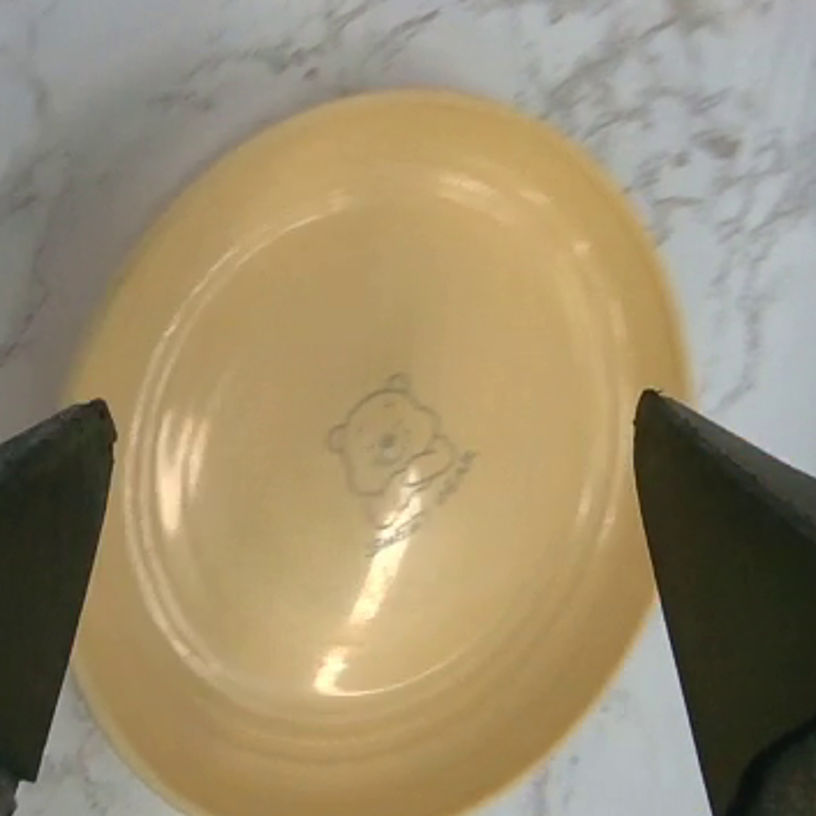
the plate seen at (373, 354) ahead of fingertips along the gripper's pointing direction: 70 millimeters
